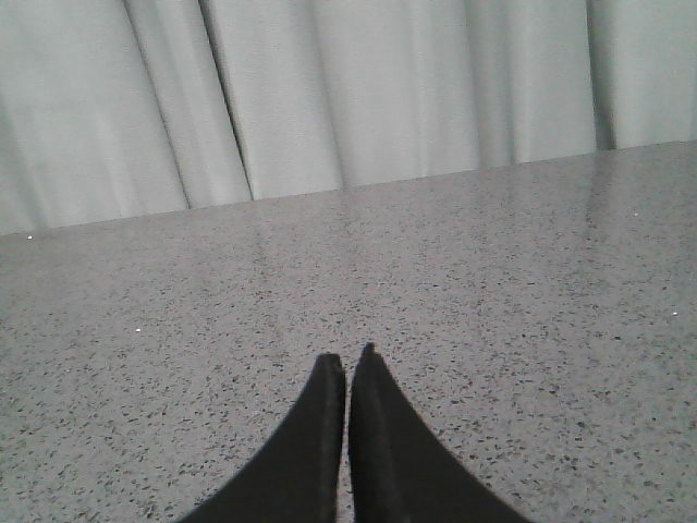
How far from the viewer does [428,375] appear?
27.2cm

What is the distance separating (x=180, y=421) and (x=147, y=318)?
0.127 metres

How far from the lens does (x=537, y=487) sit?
0.662ft

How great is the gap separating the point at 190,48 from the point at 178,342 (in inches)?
13.21

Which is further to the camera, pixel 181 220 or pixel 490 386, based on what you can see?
pixel 181 220

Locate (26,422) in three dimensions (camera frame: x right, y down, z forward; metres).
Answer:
(-0.167, 0.094, 0.280)

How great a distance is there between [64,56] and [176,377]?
16.39 inches

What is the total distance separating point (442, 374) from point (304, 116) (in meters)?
0.382

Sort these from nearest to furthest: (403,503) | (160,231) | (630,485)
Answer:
(403,503), (630,485), (160,231)

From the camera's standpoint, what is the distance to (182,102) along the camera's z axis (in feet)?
1.886

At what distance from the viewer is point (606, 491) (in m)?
0.196

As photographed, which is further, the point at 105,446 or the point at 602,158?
the point at 602,158

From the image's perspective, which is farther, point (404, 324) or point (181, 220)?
point (181, 220)

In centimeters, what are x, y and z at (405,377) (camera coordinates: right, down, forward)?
(2.8, 7.0, 27.3)

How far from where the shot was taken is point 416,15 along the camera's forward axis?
0.535 metres

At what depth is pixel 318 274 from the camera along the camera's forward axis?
0.406 meters

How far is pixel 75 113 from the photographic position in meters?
0.576

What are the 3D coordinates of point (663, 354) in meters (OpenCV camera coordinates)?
(0.153, 0.056, 0.264)

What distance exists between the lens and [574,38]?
0.569 meters

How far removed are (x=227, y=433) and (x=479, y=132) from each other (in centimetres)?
46.7

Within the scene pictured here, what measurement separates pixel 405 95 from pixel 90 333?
0.387m

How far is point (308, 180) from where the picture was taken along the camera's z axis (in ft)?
1.996

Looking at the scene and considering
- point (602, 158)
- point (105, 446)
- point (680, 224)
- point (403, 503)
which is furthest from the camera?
point (602, 158)
